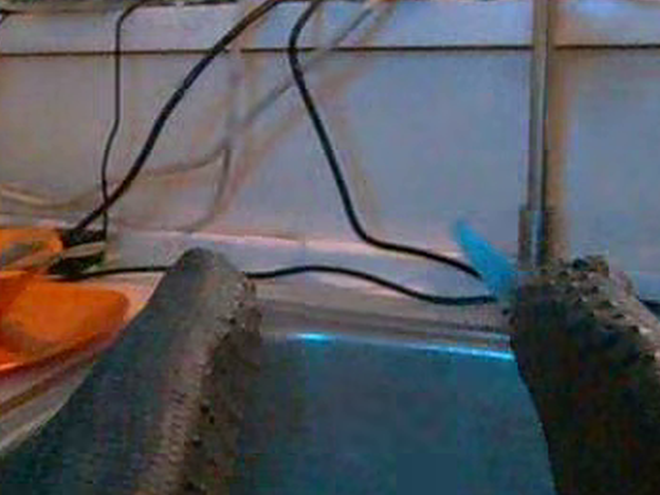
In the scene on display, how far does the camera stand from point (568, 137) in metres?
0.555

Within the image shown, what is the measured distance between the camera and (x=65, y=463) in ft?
0.207

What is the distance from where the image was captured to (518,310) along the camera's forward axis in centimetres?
10.3

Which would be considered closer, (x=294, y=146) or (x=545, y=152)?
(x=545, y=152)

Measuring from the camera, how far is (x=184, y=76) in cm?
65.3

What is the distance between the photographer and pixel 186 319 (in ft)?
0.271

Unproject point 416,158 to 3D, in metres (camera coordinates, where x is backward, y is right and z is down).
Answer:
(-0.595, 0.068, -0.071)

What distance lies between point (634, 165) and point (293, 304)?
0.279 metres

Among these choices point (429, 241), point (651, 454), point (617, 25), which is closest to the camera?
point (651, 454)

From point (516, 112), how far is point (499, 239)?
9.9 centimetres

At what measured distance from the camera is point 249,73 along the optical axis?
2.058 feet

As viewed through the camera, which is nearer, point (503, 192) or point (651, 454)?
point (651, 454)

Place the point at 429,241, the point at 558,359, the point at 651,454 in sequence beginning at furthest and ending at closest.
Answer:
the point at 429,241
the point at 558,359
the point at 651,454

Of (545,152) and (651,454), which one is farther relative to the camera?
(545,152)

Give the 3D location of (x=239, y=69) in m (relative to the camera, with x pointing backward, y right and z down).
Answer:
(-0.628, -0.075, -0.150)

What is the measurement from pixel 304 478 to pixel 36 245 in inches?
10.36

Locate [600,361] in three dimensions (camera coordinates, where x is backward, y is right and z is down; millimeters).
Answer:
(-79, 28, 12)

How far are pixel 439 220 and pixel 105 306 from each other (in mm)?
265

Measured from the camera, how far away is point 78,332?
0.540 metres

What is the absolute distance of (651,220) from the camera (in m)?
0.557

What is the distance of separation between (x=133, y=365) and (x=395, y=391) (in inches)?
19.58

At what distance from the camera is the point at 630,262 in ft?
1.883
